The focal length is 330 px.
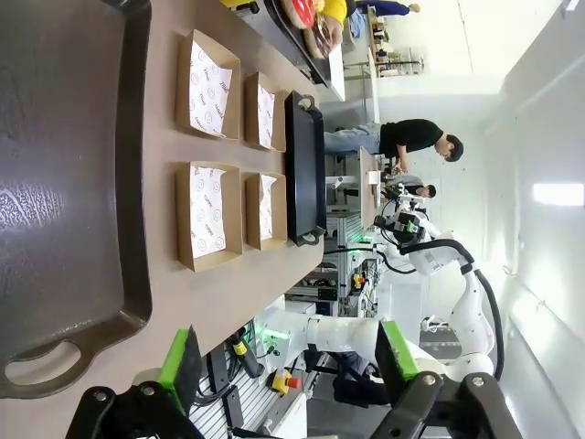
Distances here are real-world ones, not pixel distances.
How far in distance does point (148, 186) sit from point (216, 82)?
0.225 metres

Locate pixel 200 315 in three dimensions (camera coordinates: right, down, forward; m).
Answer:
(-0.136, 0.135, 0.467)

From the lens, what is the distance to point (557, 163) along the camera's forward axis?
215.9cm

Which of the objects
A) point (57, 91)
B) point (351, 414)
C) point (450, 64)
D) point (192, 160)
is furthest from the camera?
point (450, 64)

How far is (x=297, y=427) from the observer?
45.17 inches

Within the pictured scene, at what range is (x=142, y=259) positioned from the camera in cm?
32.9

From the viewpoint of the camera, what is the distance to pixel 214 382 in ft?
2.403

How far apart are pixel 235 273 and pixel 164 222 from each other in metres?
0.201

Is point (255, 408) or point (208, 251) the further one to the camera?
point (255, 408)

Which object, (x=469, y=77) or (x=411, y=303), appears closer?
(x=411, y=303)

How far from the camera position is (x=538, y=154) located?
2.480 m

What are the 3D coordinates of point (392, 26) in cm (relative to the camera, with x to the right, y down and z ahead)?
(148.6, -292.9, 414.0)

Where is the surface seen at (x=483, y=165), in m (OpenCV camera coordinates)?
(2.562, -0.788, 3.868)

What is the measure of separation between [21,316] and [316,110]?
94.5cm

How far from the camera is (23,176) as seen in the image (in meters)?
0.212

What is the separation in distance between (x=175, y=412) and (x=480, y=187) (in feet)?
15.181

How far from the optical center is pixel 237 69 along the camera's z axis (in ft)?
1.689

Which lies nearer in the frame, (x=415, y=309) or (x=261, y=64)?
(x=261, y=64)

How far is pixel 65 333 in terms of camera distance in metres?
0.249

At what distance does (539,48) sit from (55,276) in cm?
349.8

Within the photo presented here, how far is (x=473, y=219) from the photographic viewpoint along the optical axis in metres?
3.965

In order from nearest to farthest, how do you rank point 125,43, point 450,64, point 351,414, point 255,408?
point 125,43, point 255,408, point 351,414, point 450,64

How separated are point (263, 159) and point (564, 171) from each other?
2.695m
